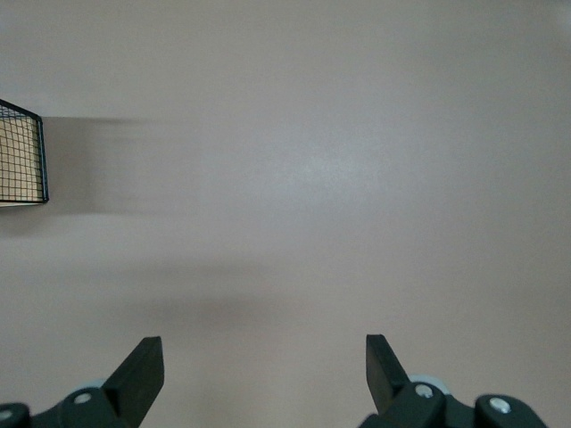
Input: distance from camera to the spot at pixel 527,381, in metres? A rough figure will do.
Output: Its depth is about 0.67 metres.
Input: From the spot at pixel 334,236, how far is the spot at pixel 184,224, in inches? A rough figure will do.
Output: That's roughly 11 inches.
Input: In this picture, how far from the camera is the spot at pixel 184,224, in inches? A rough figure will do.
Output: It's about 25 inches away.
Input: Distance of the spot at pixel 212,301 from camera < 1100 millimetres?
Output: yes
